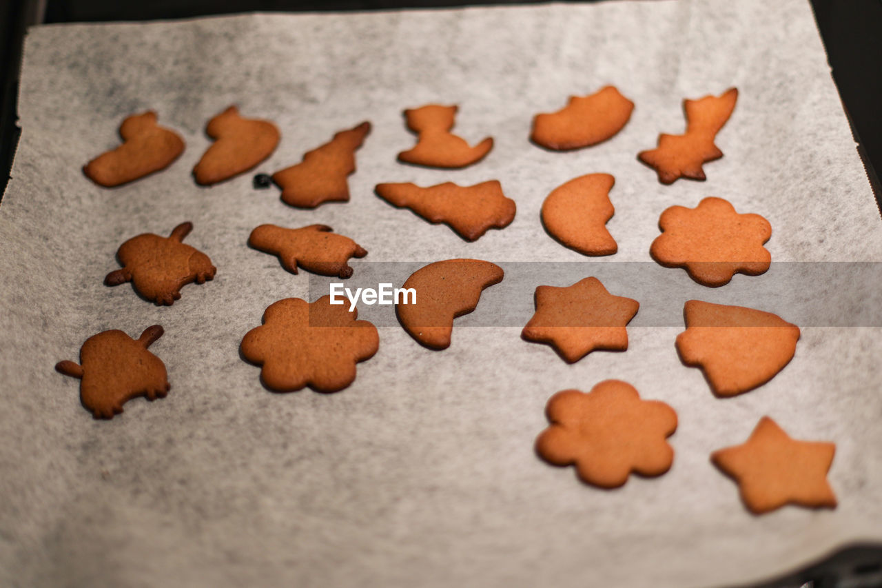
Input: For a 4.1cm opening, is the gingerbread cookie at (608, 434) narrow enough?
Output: No
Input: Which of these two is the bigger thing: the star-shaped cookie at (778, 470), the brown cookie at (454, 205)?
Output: It'd be the brown cookie.
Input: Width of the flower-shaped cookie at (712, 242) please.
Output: 5.8cm or so.
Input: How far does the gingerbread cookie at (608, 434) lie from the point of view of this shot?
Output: The camera is 42.6cm from the gingerbread cookie at (608, 434).
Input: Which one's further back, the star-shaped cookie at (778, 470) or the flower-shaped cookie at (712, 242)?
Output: The farther one is the flower-shaped cookie.
